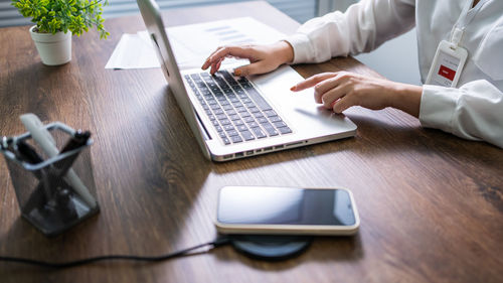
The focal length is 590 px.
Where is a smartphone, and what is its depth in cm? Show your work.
Position in the image: (286, 210)
Opposite edges: (216, 209), (357, 213)
Size in the image = sqrt((357 - 216)^2 + (213 - 209)^2) = 141 px
Actual size ≈ 17.6 cm
Depth = focal length * actual size / size in the image = 590 * 17.6 / 141 = 73.6 cm
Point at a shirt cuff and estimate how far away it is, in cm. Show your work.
Position in the image: (438, 107)
Opposite edges: (437, 128), (439, 87)
Size in the image = sqrt((439 - 437)^2 + (128 - 87)^2) = 41 px
Actual size ≈ 6.3 cm
Depth = focal length * actual size / size in the image = 590 * 6.3 / 41 = 90.7 cm
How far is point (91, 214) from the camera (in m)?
0.751
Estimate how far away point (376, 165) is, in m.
0.833
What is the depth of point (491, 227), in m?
0.742
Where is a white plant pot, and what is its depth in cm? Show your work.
Position in the image: (52, 46)
Opposite edges: (30, 33), (70, 56)
Size in the image = sqrt((70 - 30)^2 + (56 - 33)^2) = 46 px
Actual size ≈ 8.6 cm
Depth = focal length * actual size / size in the image = 590 * 8.6 / 46 = 110.3 cm
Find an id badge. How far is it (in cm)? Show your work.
Position in the image: (447, 64)
Opposite edges: (438, 85), (455, 46)
Size in the image = sqrt((455 - 438)^2 + (85 - 46)^2) = 43 px
Actual size ≈ 7.5 cm
Depth = focal length * actual size / size in the image = 590 * 7.5 / 43 = 102.9 cm
